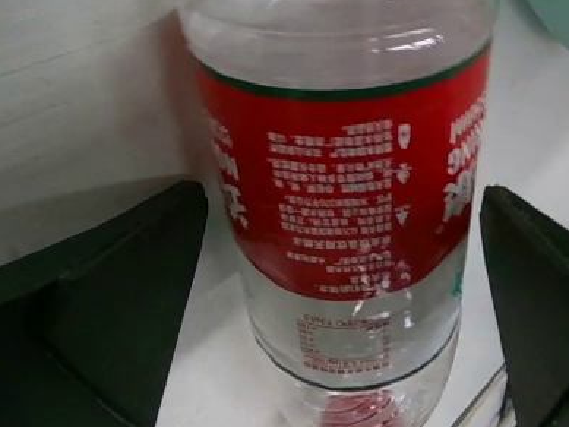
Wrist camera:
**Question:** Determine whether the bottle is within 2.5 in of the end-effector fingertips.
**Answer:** yep

